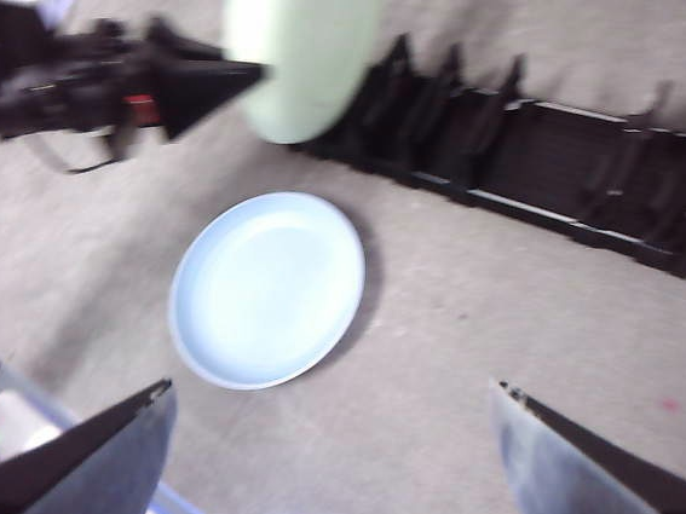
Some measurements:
Suppose the black rack at pixel (620,184) gets bumped leftward in the photo. Does that move it toward the centre?
yes

Suppose another picture is butted against this photo's left edge. Is the black rack at pixel (620,184) nearer that shared border than the opposite edge?
no

